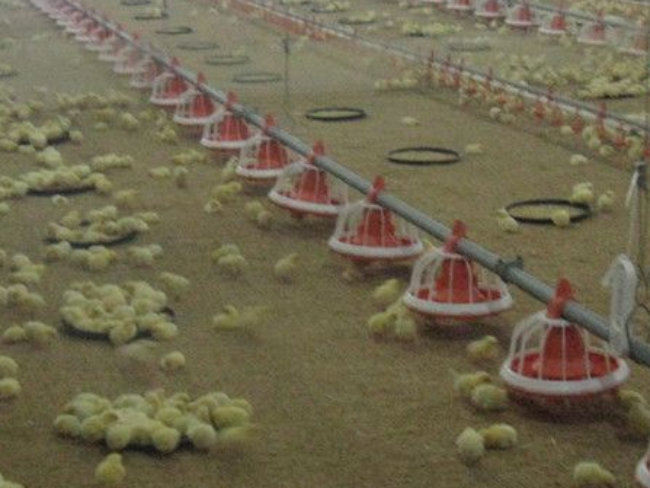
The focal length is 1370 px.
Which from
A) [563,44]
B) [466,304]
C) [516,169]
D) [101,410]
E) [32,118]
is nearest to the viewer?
[101,410]

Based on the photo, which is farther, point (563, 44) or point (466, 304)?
point (563, 44)

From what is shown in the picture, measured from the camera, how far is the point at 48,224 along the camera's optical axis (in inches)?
251

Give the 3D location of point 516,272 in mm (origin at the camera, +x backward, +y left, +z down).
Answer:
(-4599, -647, 95)

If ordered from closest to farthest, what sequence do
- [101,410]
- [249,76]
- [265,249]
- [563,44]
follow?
1. [101,410]
2. [265,249]
3. [249,76]
4. [563,44]

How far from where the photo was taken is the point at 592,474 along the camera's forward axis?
346 cm

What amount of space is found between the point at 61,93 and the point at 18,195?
348cm

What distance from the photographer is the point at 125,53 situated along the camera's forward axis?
12.3 metres

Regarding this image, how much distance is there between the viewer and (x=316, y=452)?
3771 millimetres

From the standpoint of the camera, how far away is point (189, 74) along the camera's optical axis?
10458 millimetres

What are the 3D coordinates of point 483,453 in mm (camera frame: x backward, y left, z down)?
(-3691, -426, 561)

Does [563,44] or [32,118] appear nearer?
[32,118]

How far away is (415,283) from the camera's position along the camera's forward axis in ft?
15.9

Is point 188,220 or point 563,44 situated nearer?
point 188,220

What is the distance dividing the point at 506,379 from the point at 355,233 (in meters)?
1.68

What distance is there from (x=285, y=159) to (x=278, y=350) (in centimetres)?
272

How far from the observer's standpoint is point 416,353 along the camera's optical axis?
14.9ft

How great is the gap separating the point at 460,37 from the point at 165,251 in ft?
29.3

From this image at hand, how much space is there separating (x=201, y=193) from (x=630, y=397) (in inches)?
135

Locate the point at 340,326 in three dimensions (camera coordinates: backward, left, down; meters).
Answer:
(-4.85, -0.06, 0.29)

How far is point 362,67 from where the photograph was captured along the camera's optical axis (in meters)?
12.2

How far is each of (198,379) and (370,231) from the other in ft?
4.63

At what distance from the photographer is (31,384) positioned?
14.2 feet
